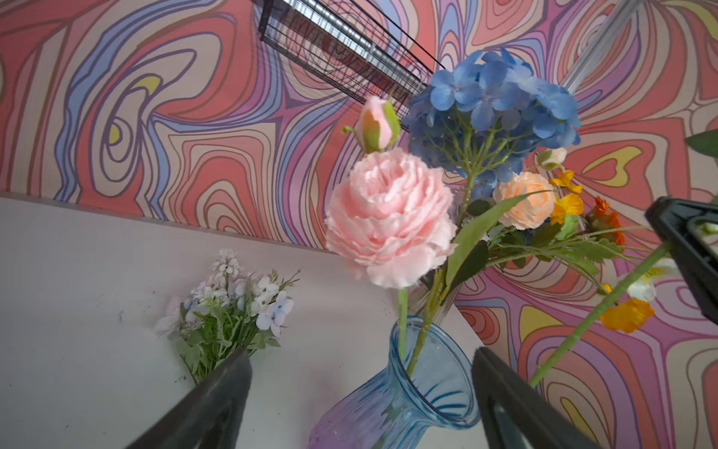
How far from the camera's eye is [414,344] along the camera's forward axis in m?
0.275

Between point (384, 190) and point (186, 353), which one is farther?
point (186, 353)

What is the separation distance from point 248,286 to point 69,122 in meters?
0.402

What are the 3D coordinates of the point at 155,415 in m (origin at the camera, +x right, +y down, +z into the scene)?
(-0.232, 0.206, 0.283)

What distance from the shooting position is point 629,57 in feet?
2.065

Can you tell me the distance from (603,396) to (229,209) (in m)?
0.914

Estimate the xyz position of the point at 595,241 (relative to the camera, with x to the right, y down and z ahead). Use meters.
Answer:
(0.386, 0.032, 0.413)

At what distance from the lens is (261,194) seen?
0.588 metres

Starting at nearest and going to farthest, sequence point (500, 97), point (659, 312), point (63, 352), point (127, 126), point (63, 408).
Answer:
point (500, 97) → point (63, 408) → point (63, 352) → point (127, 126) → point (659, 312)

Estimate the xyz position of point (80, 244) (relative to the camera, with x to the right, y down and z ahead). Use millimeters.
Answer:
(-439, 35, 391)

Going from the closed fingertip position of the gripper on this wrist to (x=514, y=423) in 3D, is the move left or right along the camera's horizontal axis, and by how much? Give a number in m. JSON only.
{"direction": "right", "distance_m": 0.043}

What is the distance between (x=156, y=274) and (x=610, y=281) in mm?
922

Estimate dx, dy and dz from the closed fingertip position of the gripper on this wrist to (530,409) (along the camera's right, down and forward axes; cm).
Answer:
(4.4, -0.6, -3.1)

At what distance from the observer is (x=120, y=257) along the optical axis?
40.7 cm

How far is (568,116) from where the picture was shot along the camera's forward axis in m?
0.218

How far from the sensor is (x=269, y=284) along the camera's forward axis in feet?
1.158

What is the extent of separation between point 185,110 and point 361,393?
0.523 m

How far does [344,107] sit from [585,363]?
77.7 centimetres

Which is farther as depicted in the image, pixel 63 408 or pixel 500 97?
pixel 63 408

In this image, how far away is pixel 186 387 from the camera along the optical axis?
0.317 metres

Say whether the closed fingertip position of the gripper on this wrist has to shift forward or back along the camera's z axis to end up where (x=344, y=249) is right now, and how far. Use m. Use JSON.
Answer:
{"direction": "forward", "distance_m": 0.037}

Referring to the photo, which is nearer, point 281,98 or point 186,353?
point 186,353

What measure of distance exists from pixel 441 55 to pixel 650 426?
2.710 feet

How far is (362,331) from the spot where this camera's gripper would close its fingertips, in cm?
47.1

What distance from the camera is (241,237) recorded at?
0.604 m

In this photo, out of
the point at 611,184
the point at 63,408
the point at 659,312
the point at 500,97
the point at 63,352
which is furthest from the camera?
the point at 611,184

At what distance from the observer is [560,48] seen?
673mm
